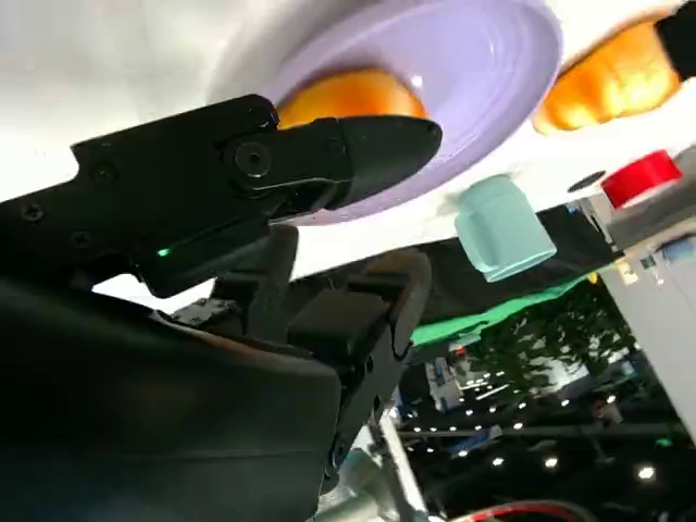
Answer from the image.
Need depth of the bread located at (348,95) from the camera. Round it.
0.2 m.

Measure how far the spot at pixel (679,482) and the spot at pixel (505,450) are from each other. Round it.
1.3 m.

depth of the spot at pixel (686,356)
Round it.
1.8 m.

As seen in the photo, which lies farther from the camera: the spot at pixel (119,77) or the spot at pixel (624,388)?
The spot at pixel (624,388).

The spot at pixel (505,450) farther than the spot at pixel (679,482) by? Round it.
0.9 m.

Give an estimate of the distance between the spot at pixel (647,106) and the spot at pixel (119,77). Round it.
0.3 m.

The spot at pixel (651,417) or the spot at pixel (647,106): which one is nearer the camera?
The spot at pixel (647,106).

